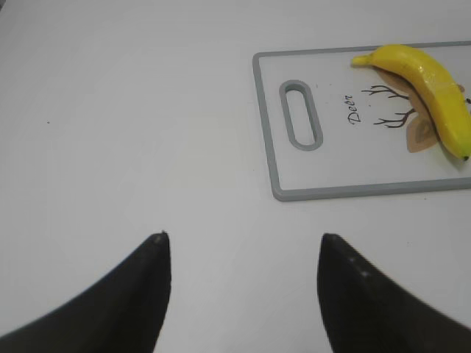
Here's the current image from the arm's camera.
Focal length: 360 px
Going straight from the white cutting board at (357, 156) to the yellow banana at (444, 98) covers 11.8 cm.
